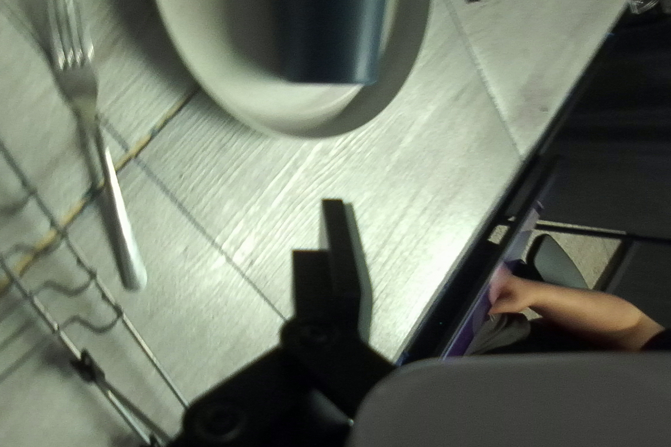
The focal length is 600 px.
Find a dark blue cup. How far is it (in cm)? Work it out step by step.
Location: (324, 3)
Endpoints: (274, 6), (388, 6)
Size in the image = 388 − 274 = 114 px
Physical size ≈ 7.2 cm
Distance = focal length × physical size ÷ size in the image = 600 × 7.2 ÷ 114 = 37.9 cm
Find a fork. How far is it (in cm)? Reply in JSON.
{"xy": [95, 152], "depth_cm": 34.9}
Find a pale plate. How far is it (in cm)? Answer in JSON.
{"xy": [193, 27], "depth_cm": 36.7}
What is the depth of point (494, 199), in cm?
57.3
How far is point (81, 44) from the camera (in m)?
0.34
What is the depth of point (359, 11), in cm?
36.4
